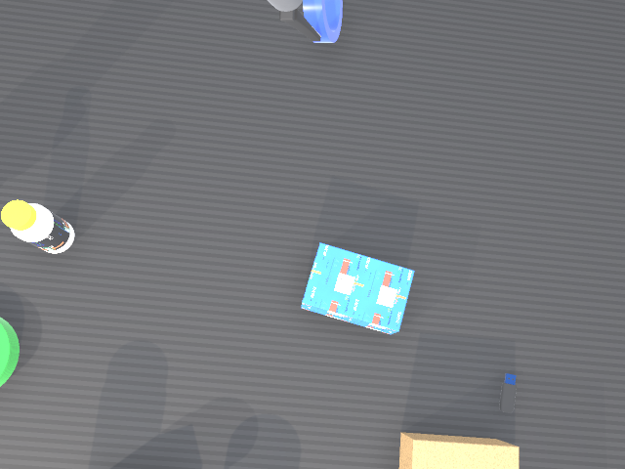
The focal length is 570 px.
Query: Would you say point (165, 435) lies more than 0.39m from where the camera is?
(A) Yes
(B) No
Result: (A) Yes
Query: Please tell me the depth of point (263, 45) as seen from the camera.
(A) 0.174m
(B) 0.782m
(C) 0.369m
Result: (B) 0.782m
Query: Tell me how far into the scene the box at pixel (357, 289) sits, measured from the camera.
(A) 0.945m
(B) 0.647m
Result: (B) 0.647m
